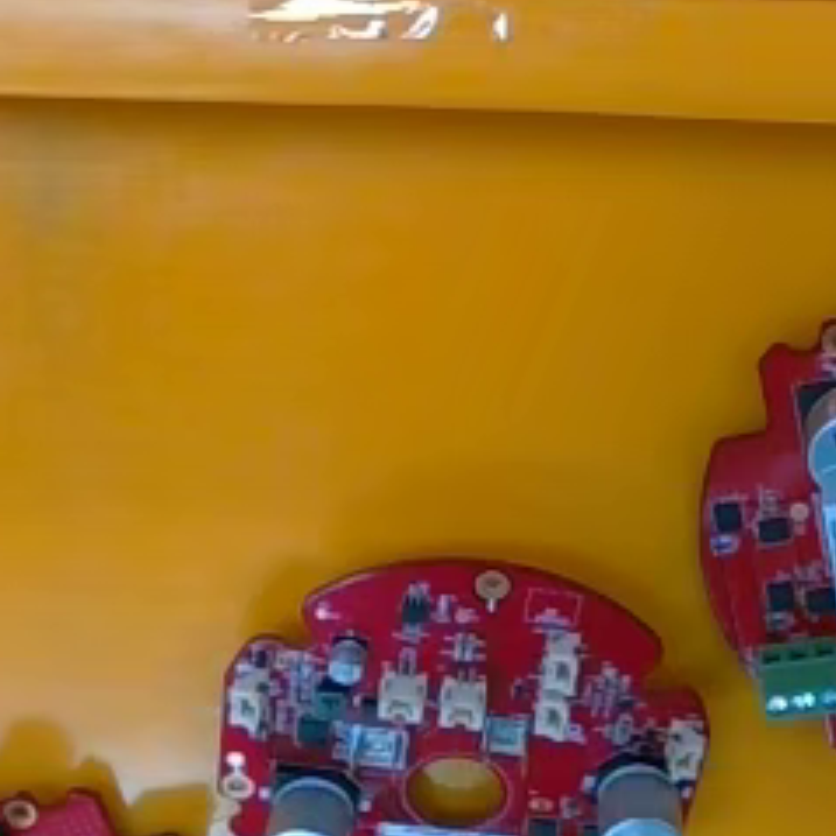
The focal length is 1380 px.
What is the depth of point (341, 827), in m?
0.257
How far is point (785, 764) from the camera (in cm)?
27.8
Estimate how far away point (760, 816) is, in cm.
28.2
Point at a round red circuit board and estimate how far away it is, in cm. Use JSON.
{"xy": [536, 694], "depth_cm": 25.4}
